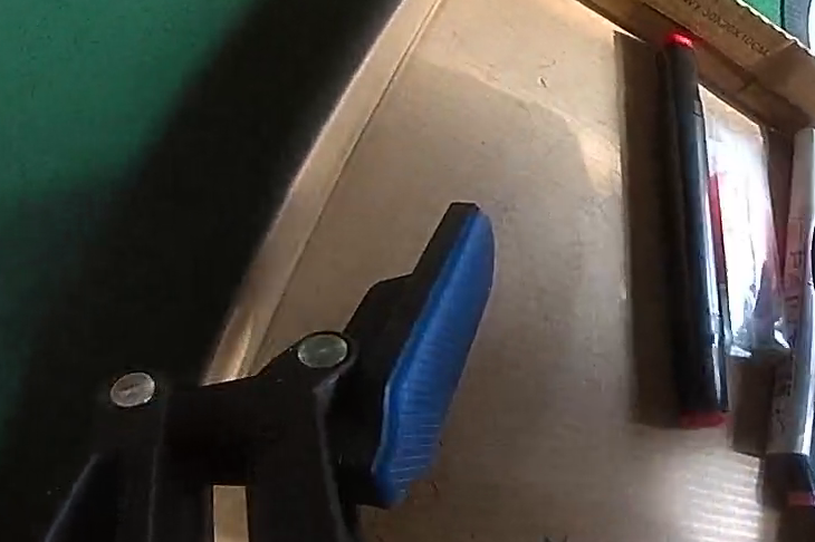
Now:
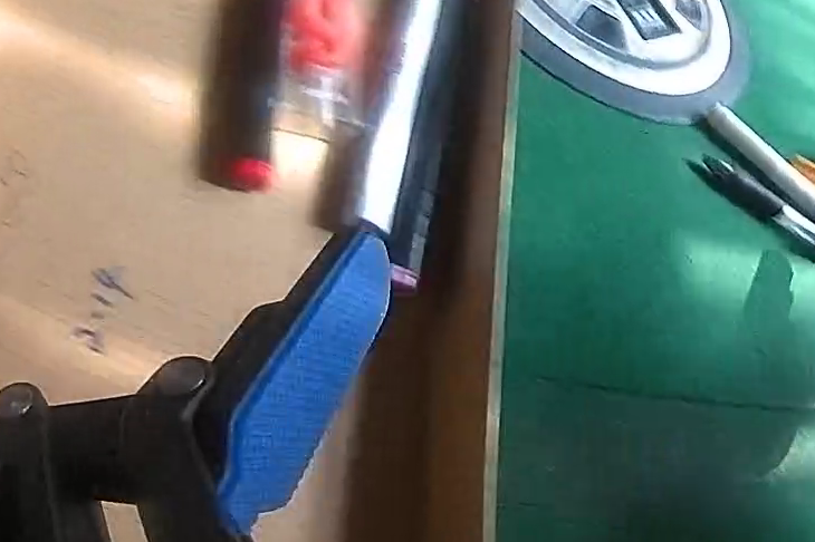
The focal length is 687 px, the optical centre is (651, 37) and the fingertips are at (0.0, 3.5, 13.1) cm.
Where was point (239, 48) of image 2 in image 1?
[670, 252]
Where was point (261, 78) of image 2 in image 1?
[699, 294]
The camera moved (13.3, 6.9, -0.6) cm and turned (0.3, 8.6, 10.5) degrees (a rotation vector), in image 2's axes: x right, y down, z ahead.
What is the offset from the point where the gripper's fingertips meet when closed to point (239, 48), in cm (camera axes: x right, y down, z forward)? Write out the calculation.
Match in image 1: (670, 252)
Lens distortion: too large to triangulate
Depth ≈ 21.4 cm
Right of the camera ≈ -14.7 cm
Down from the camera ≈ 0.4 cm
Offset = (right, down, depth) - fingertips = (-14.7, 0.4, 21.4) - (0.0, 3.5, 13.1) = (-14.7, -3.1, 8.3) cm
Would the fingertips close on that exact spot? no
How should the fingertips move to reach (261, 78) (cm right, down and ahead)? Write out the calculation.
Match in image 1: (699, 294)
Lens distortion: too large to triangulate
Depth ≈ 20.6 cm
Right of the camera ≈ -13.2 cm
Down from the camera ≈ 1.4 cm
Offset = (right, down, depth) - fingertips = (-13.2, 1.4, 20.6) - (0.0, 3.5, 13.1) = (-13.2, -2.1, 7.5) cm
Would the fingertips close on that exact spot? no
